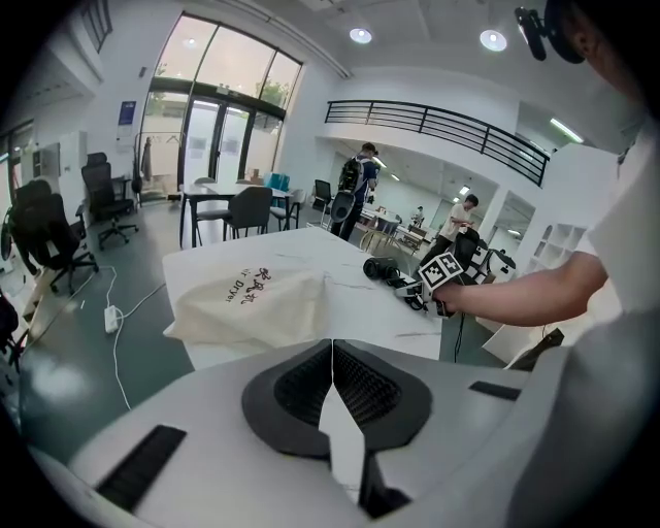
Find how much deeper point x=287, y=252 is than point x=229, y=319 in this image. 32.2 centimeters
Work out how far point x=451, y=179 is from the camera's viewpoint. 360.0 centimeters
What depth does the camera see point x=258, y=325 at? 22.9 centimeters
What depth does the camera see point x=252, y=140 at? 332.7 centimeters
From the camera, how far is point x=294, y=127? 370.7 centimeters
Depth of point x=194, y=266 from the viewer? 33.5 centimeters
